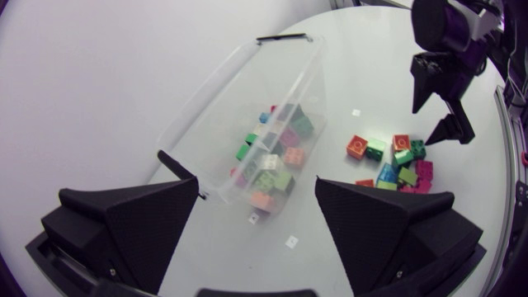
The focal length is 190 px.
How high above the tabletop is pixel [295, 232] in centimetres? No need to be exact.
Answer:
0 cm
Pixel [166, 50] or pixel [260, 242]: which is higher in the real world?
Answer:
pixel [166, 50]
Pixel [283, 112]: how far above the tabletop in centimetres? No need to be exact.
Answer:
17 cm
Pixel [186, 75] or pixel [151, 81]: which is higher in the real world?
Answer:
pixel [151, 81]
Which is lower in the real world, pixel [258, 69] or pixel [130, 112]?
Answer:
pixel [258, 69]
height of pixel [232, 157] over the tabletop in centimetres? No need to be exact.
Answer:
3 cm
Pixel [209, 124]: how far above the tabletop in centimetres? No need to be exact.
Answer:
12 cm
